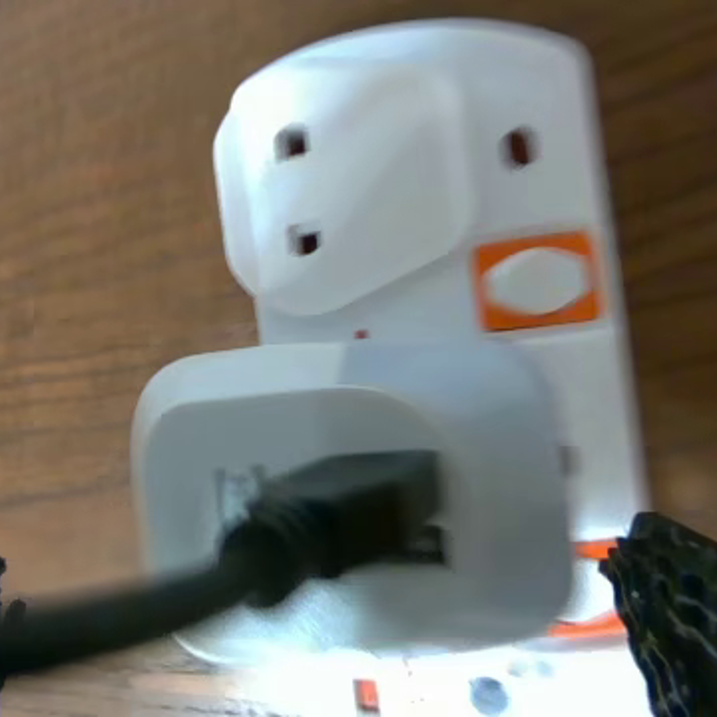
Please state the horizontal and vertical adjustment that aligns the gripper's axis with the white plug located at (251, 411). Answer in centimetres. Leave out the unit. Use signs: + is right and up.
(-0.4, 2.5)
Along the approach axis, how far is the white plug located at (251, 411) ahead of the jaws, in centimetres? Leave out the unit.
1.0
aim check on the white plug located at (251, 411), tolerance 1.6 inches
Yes
